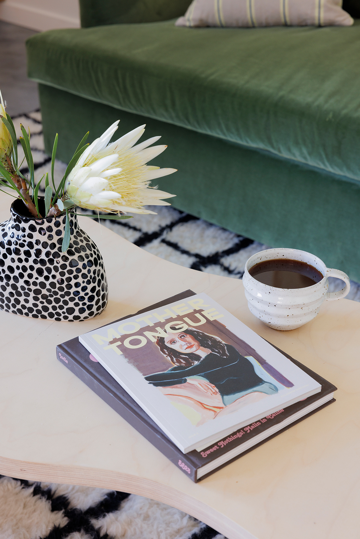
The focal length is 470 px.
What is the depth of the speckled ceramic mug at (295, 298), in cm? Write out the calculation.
Edge pixels: (243, 286), (350, 286)
Actual size ≈ 12.4 cm
Size in the image = 350 - 243 = 107 px
Depth = focal length · actual size / size in the image = 470 · 12.4 / 107 = 54.5 cm
